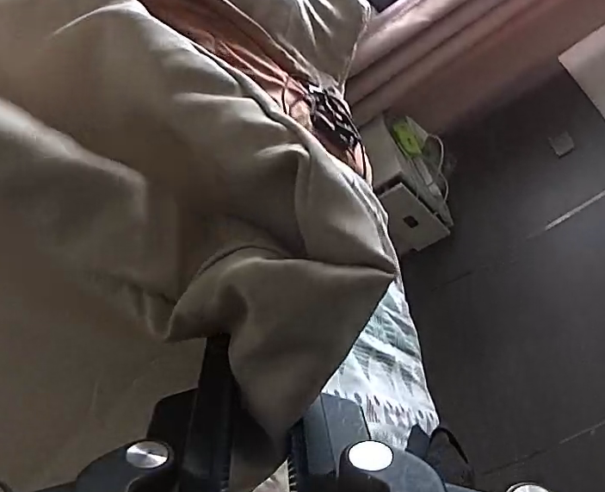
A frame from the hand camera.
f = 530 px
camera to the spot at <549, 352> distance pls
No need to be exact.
around 1.6 m
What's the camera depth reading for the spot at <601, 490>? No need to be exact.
around 1.4 m
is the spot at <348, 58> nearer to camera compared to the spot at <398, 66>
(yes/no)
yes
